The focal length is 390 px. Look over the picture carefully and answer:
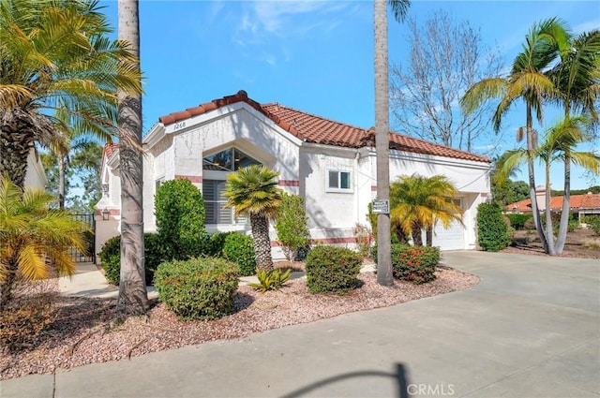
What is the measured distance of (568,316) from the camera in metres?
7.42

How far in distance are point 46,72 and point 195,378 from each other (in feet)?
16.5

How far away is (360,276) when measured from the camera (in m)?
10.3

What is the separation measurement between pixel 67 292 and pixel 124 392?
5.75m

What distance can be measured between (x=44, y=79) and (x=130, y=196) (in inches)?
85.7

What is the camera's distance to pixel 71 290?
9.11 metres

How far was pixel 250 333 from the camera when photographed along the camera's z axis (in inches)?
244

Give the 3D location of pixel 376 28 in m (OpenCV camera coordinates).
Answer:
(1.89, -4.23, 9.65)

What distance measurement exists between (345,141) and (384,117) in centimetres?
570

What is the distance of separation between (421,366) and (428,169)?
1356cm

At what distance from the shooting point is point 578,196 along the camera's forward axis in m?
53.1

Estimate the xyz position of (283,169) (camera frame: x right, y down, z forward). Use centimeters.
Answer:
(-56, -102, 1328)

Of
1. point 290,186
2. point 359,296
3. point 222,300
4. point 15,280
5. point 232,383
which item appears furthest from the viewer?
point 290,186

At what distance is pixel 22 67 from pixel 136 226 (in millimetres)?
2915

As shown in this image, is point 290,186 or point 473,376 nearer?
point 473,376

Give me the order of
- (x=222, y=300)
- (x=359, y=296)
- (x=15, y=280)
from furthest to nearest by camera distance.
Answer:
(x=359, y=296) > (x=222, y=300) > (x=15, y=280)

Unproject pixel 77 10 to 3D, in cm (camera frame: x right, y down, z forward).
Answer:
(-345, -292, 604)

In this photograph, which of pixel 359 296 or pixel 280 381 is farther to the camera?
pixel 359 296

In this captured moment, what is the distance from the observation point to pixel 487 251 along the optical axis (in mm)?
18125

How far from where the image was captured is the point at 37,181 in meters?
21.8

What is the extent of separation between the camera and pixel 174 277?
648 centimetres

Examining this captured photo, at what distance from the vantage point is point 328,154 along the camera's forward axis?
48.9 ft

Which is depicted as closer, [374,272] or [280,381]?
[280,381]
